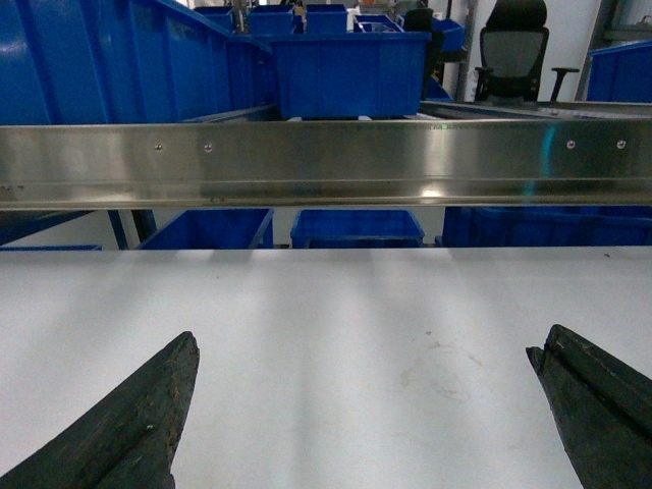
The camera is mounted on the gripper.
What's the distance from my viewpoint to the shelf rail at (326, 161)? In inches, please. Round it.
19
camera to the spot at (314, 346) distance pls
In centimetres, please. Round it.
41
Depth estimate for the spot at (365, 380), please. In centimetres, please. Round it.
37
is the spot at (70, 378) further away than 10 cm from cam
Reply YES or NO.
YES
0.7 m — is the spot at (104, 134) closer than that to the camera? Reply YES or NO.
YES
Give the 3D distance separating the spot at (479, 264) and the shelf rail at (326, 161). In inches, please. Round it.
9
